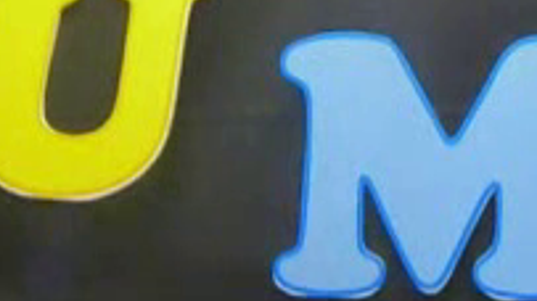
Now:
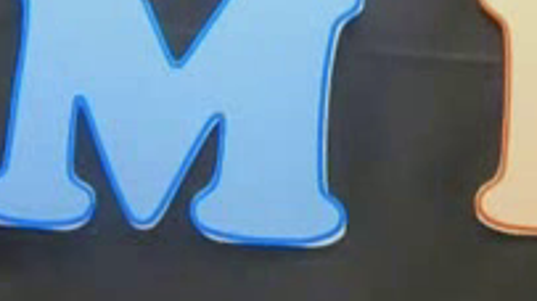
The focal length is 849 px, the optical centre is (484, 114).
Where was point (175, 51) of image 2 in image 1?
[449, 129]
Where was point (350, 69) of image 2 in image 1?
out of view
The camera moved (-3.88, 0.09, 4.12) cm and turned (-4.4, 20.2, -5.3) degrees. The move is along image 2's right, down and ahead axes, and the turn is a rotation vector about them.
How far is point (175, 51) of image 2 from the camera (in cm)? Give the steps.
Same point in image 1: (449, 129)
Lens distortion: too large to triangulate
Depth: about 75.0 cm
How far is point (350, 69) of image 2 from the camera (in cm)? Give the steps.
Same point in image 1: out of view, so can't triangulate
Depth: about 79.6 cm
